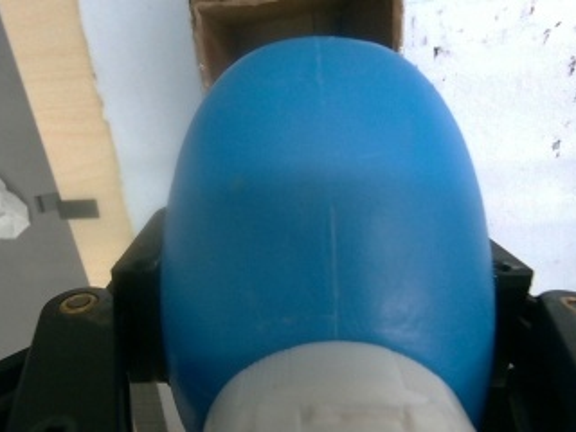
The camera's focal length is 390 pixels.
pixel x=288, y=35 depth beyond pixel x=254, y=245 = 265 mm
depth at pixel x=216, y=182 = 69 mm
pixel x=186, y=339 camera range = 67 mm
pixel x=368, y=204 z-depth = 66 mm
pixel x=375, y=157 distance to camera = 69 mm
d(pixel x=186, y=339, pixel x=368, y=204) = 39 mm
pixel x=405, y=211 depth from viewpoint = 67 mm
